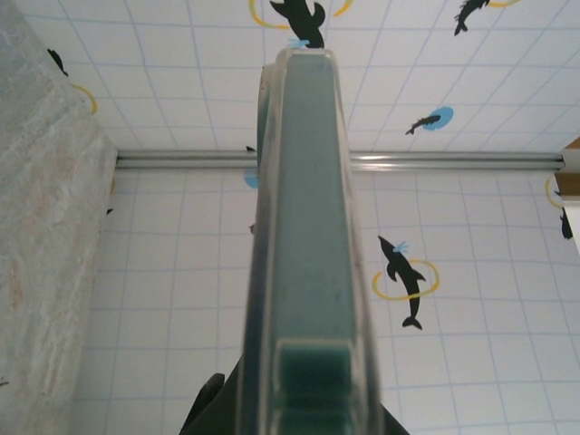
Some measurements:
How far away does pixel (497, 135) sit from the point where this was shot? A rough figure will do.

about 28 in

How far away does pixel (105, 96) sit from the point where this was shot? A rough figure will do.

about 23 in

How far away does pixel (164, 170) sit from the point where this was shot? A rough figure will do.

about 29 in

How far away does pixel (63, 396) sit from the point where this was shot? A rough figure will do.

about 19 in

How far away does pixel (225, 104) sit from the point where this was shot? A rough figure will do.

about 24 in

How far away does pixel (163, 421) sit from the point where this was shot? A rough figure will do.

about 23 in

